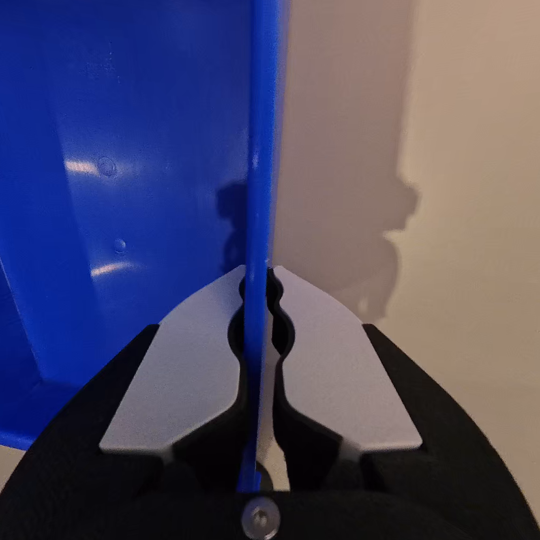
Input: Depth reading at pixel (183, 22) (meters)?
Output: 0.145 m
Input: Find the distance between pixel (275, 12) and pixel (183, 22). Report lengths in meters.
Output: 0.099 m
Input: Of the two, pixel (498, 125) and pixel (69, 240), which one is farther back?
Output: pixel (69, 240)
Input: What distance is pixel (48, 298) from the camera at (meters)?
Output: 0.219 m
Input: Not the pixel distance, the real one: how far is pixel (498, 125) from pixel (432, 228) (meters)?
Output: 0.047 m
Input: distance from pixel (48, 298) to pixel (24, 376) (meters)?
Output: 0.069 m
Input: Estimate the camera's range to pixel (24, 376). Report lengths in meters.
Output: 0.234 m
